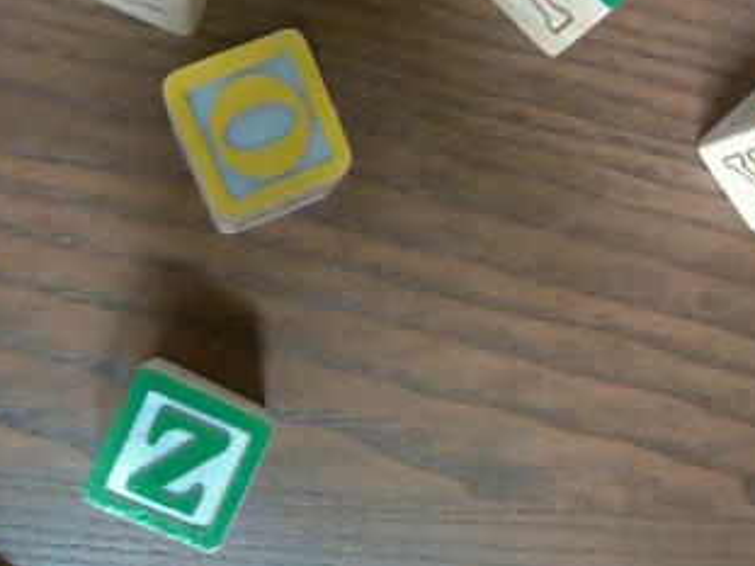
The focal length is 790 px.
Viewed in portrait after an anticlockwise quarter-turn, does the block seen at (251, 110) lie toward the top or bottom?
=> bottom
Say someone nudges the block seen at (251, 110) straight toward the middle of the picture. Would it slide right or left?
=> right
